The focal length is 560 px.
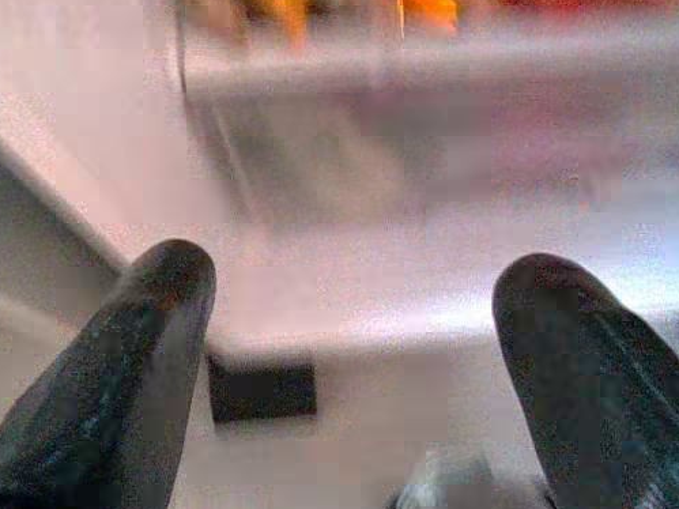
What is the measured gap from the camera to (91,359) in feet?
0.21

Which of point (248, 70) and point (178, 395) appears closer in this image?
point (178, 395)

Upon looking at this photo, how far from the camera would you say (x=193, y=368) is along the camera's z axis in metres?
0.09

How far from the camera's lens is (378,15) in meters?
0.34

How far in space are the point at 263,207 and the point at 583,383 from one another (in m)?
0.47

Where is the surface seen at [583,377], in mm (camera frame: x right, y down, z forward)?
(32, 16, 73)

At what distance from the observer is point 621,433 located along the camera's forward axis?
65 millimetres

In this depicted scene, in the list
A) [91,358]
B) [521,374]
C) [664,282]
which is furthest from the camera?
[664,282]

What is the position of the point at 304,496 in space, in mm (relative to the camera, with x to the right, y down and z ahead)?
(-38, 256, 590)

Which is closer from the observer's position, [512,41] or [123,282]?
[123,282]

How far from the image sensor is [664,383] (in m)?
0.06

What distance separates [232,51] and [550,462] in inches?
12.30

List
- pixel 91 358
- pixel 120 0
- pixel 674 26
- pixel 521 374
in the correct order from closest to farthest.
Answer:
pixel 91 358, pixel 521 374, pixel 120 0, pixel 674 26

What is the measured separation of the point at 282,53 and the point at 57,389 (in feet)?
1.03

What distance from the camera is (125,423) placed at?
6.0cm

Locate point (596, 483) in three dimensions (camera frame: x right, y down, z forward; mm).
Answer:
(33, 29, 71)

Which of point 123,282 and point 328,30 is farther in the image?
point 328,30

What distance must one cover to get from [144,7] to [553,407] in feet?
0.92

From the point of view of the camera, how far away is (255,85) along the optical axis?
1.127 feet

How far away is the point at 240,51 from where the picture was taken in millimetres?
338

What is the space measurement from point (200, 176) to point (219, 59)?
0.10 metres

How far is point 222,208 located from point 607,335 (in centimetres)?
42.5

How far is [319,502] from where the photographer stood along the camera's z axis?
0.59 m
